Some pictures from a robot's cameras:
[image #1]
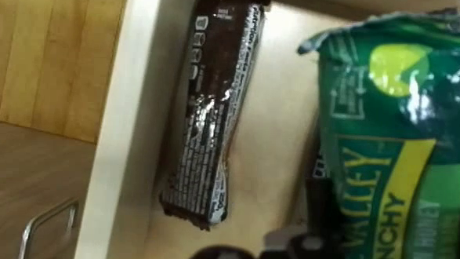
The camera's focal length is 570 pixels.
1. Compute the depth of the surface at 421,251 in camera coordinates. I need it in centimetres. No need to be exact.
The camera is 15 cm from the surface at 421,251.
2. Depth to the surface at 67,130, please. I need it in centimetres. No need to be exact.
I'd estimate 107 cm.
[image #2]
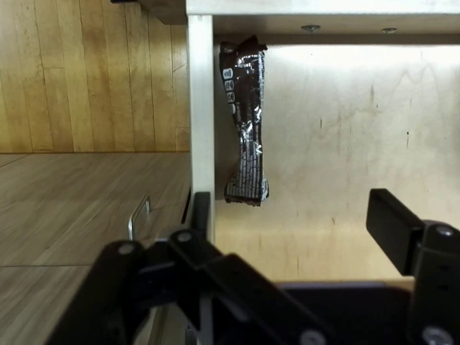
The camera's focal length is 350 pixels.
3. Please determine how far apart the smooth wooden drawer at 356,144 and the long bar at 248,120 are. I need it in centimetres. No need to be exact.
Roughly 10 cm.
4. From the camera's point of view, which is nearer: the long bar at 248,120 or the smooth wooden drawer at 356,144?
The long bar sits closer.
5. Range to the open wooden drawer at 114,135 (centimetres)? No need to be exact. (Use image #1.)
I'd say 24 cm.
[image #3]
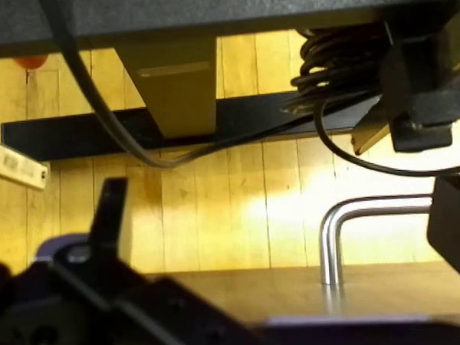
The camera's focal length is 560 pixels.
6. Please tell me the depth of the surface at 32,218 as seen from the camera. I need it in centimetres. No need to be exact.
The surface at 32,218 sits about 96 cm away.
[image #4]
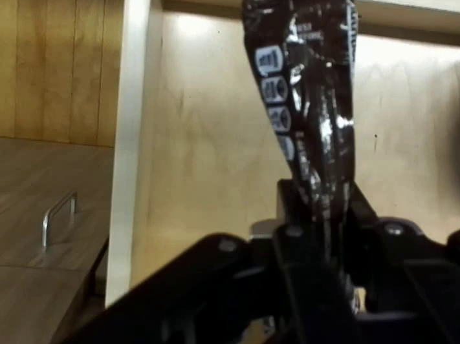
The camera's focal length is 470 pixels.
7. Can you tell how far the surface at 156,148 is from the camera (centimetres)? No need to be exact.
Around 34 cm.
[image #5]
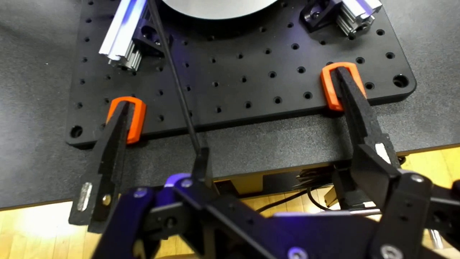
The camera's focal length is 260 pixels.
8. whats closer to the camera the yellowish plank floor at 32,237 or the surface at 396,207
I'd say the surface at 396,207.
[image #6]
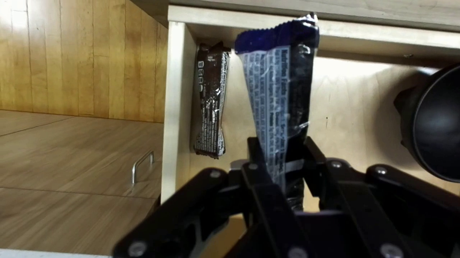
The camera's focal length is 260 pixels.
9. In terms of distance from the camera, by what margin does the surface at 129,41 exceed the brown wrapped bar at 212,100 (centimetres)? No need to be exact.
The surface at 129,41 sits 71 cm further back.
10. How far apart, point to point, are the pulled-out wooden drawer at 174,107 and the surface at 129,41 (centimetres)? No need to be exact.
Estimated: 90 cm.
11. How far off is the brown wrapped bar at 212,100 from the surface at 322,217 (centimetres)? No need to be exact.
~21 cm
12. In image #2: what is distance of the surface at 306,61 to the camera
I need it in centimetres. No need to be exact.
28 cm from the camera.
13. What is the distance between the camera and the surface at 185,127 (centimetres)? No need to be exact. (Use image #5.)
About 22 cm from the camera.
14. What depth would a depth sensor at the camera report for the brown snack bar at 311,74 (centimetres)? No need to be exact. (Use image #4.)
The camera is 12 cm from the brown snack bar at 311,74.
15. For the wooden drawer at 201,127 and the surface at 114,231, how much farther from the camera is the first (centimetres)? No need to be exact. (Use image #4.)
Approximately 8 cm.
